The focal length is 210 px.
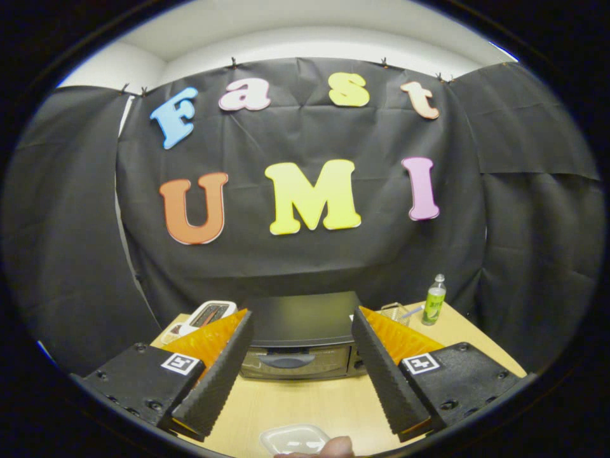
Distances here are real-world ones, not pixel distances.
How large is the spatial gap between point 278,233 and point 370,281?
0.459 m

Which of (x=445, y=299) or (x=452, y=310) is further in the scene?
(x=445, y=299)

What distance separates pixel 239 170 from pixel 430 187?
2.781 ft

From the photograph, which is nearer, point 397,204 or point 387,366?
point 387,366

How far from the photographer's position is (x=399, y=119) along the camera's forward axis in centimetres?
76.7

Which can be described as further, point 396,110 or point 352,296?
point 396,110

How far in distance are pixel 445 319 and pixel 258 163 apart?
99.9 cm

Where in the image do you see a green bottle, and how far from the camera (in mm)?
(434,300), 514 mm

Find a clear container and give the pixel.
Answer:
[293,439]

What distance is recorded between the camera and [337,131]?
0.788 meters

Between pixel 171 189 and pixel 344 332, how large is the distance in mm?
900

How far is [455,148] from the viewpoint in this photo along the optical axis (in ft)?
2.539

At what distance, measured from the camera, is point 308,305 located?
490mm

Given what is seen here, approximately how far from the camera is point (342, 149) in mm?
799

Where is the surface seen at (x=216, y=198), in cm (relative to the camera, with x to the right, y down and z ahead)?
(-36.4, -14.4, 77.8)

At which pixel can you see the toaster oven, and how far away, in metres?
(302, 343), 0.339 metres

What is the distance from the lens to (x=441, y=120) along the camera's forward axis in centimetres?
74.3

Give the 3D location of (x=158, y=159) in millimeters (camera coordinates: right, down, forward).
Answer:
(-700, -387, 732)

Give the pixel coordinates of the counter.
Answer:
(305, 401)

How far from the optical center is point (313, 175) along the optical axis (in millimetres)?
804

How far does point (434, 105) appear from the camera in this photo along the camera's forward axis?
2.415 ft
